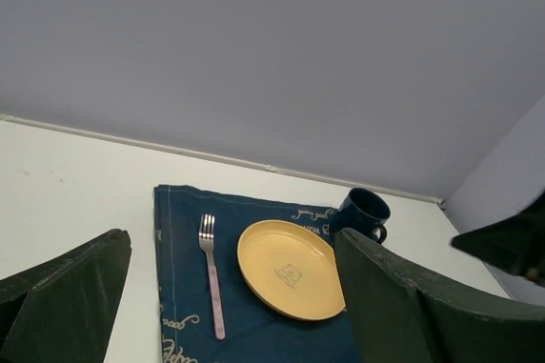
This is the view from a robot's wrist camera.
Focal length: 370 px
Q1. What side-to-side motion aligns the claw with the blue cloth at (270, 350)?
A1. Right 3.7 cm

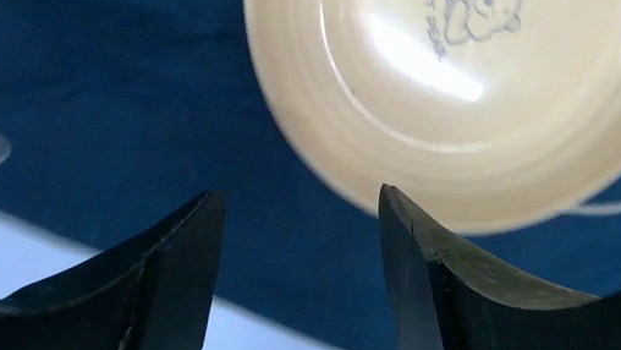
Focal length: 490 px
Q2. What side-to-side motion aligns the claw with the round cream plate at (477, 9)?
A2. Right 7.4 cm

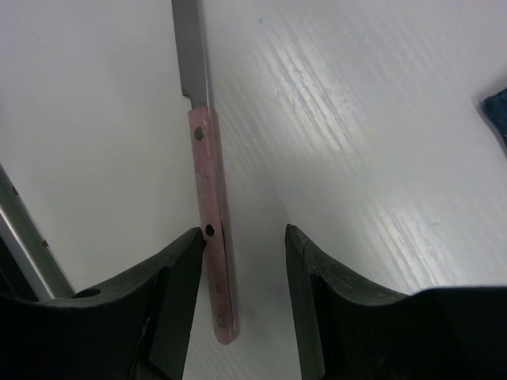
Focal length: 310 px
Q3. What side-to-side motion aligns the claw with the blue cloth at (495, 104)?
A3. Right 10.5 cm

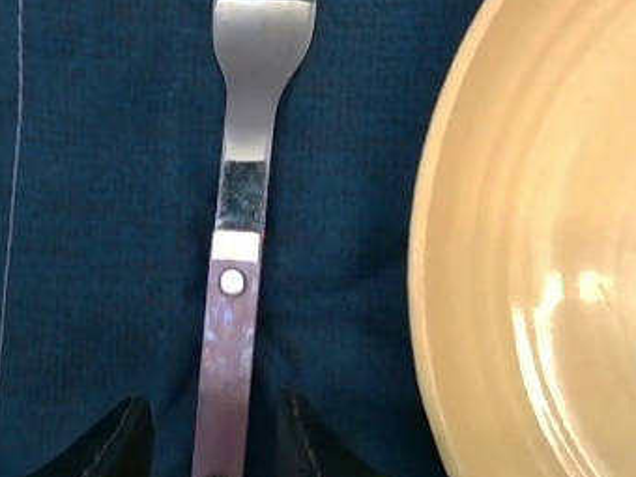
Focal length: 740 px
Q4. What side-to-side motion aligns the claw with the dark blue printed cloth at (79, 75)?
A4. Left 3.3 cm

